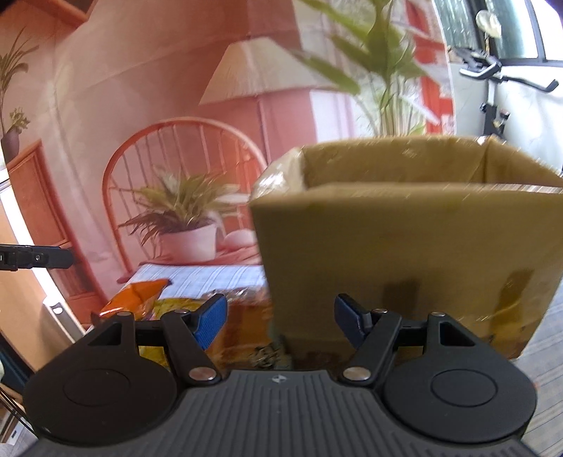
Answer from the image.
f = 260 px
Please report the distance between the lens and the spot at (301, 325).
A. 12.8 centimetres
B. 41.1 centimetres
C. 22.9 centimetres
C
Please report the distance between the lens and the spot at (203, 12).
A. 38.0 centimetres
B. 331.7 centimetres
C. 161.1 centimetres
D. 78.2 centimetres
A
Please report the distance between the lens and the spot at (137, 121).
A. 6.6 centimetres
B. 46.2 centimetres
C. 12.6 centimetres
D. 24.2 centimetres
B
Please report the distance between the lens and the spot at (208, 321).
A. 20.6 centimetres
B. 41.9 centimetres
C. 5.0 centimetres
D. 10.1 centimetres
D
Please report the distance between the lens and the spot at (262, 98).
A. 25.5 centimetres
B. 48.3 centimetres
B
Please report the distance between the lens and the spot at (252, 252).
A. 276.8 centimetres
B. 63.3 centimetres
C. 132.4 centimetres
B
